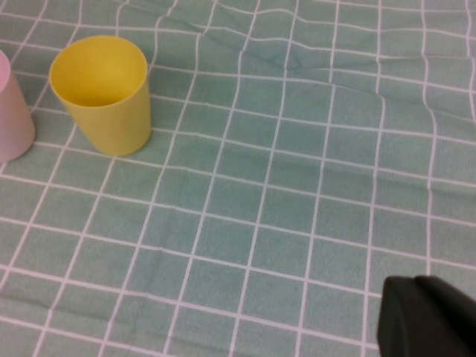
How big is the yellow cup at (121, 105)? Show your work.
Real size ~ 10.4 cm
Edge pixels: (76, 42), (147, 140)
Size in pixels = sqrt((147 - 76)**2 + (140 - 42)**2) = 121 px
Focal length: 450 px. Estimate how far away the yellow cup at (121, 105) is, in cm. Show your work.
Distance from the camera = focal length * real size / size in pixels = 450 * 10.4 / 121 = 38.7 cm
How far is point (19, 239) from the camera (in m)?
0.382
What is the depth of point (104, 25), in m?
0.504
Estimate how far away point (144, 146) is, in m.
0.430
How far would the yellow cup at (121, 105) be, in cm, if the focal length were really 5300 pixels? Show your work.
Distance from the camera = focal length * real size / size in pixels = 5300 * 10.4 / 121 = 455.5 cm
